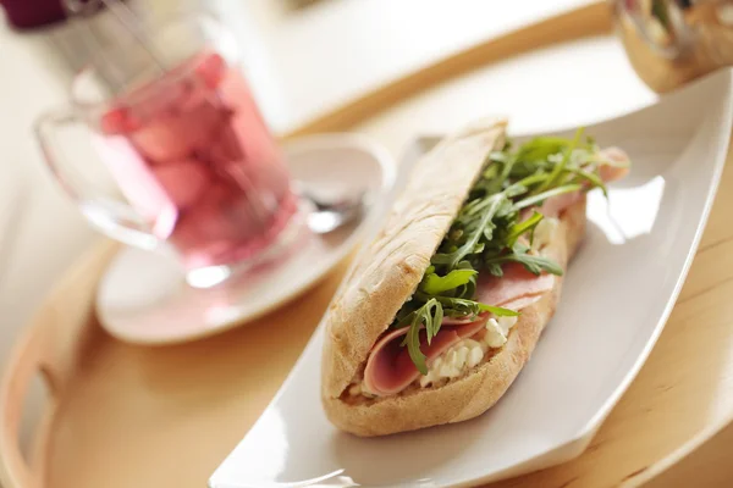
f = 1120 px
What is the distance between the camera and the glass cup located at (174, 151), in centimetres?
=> 53.7 cm
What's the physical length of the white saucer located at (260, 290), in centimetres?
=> 16.7 cm
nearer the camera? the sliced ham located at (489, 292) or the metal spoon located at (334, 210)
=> the sliced ham
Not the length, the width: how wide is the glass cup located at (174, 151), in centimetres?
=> 10.2 cm
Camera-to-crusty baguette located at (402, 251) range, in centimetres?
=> 42.8 cm
